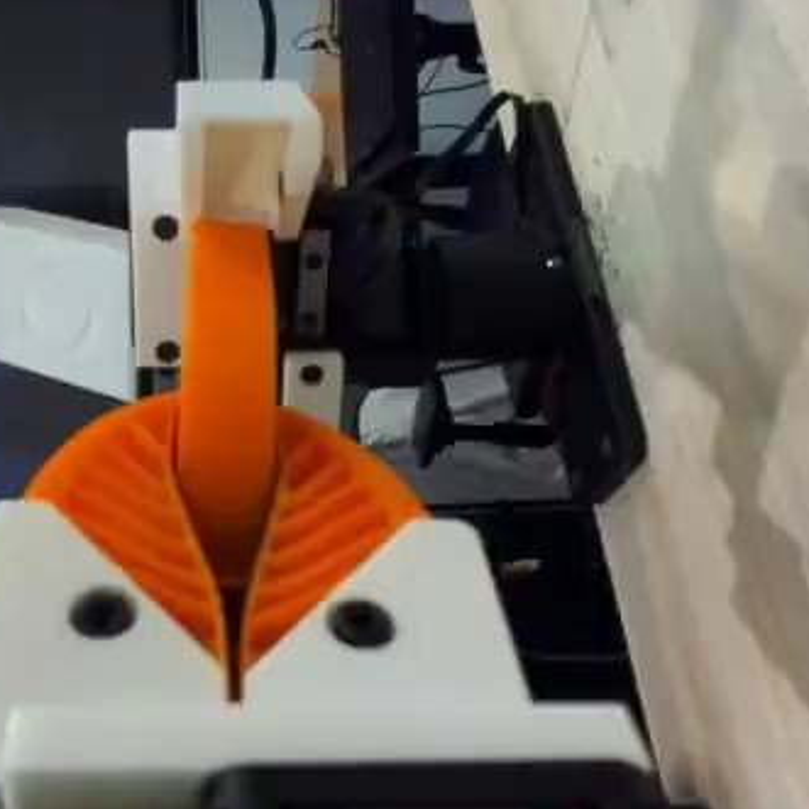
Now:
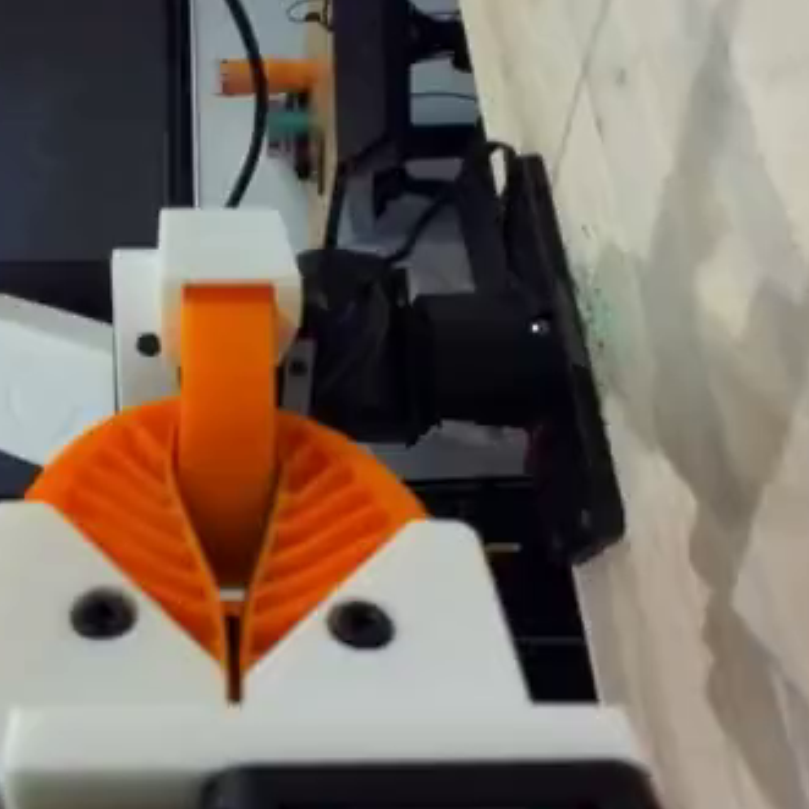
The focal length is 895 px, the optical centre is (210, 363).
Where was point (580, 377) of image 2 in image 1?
[596, 307]
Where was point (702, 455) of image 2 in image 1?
[725, 354]
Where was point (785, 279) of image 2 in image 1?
[803, 153]
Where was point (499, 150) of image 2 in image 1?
[508, 101]
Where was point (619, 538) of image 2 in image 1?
[642, 463]
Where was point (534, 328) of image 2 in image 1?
[548, 263]
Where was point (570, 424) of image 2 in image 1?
[588, 355]
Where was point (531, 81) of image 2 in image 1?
[539, 31]
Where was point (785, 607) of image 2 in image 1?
out of view
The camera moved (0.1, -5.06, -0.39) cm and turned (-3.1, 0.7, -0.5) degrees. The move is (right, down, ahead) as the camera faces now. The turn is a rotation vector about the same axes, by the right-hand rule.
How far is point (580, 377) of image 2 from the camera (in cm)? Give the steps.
In image 1: (596, 307)
Lens distortion: small
Corrected for the turn = (596, 307) rotated by (3.1, -0.7, 0.5) degrees = (586, 262)
Disparity in y = 262 - 377 = -115 px
Pixels from centre = 262 - 363 = -101 px
Depth = (focal length × move down - pixels from centre × move ahead) / disparity = (895 × (-5.06) - (-101) × (-0.39)) / (-115) = (-4528.7 - 39.39) / (-115) = -4568.09 / (-115) = 39.7 cm
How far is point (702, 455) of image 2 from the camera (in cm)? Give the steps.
In image 1: (725, 354)
Lens distortion: small
Corrected for the turn = (725, 354) rotated by (3.1, -0.7, 0.5) degrees = (712, 310)
Disparity in y = 310 - 455 = -145 px
Pixels from centre = 310 - 363 = -53 px
Depth = (focal length × move down - pixels from centre × move ahead) / disparity = (895 × (-5.06) - (-53) × (-0.39)) / (-145) = (-4528.7 - 20.67) / (-145) = -4549.37 / (-145) = 31.4 cm
